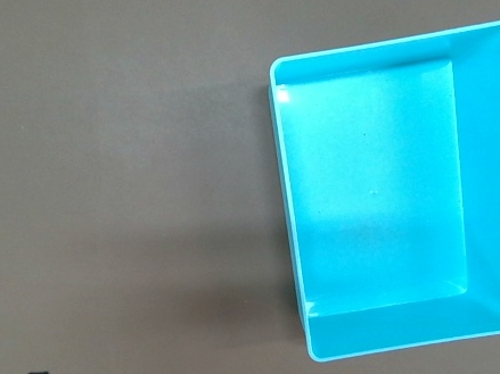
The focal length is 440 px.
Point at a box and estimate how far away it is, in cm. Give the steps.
Location: (489, 180)
Opposite edges: (390, 41), (431, 343)
Apparent size = √((431 − 390)² + (343 − 41)²) = 305 px
Real size ≈ 32.5 cm
Distance from the camera = focal length × real size / apparent size = 440 × 32.5 / 305 = 46.9 cm
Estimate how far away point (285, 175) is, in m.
0.454
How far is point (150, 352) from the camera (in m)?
0.579
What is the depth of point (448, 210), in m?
0.548
